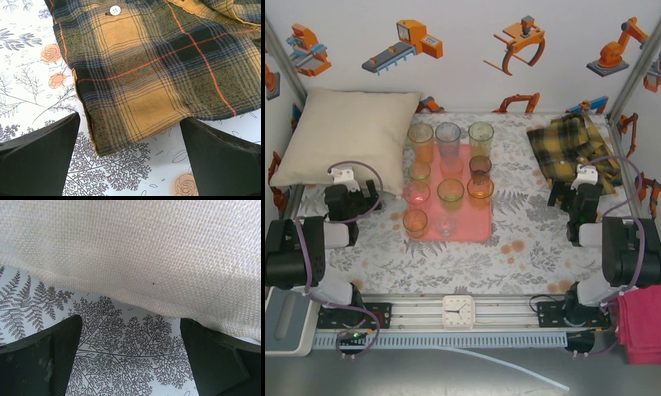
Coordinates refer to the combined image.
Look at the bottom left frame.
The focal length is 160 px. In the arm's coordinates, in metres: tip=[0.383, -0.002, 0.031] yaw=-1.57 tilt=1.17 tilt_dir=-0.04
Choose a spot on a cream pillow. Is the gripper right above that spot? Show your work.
Cream pillow: at (142, 252)
Going straight down, the gripper lands at: (130, 318)
Offset right in the picture ≈ -0.001 m
Offset up in the picture ≈ 0.016 m
Picture right, in the arm's axes = (cos(yaw), sin(yaw)) = (cos(-1.57), sin(-1.57)) = (0.001, -1.000)
Picture up, in the arm's axes = (-sin(yaw), cos(yaw)) = (1.000, 0.001)
Move = offset right × picture right + offset up × picture up = -0.001 × (0.001, -1.000) + 0.016 × (1.000, 0.001) = (0.016, 0.001) m
Goal = tip + move = (0.383, -0.002) + (0.016, 0.001) = (0.399, -0.001) m
Length of the move = √(0.016² + 0.001²) = 0.016 m
Lined up (within 0.02 m)? 0.016 < 0.02, so yes
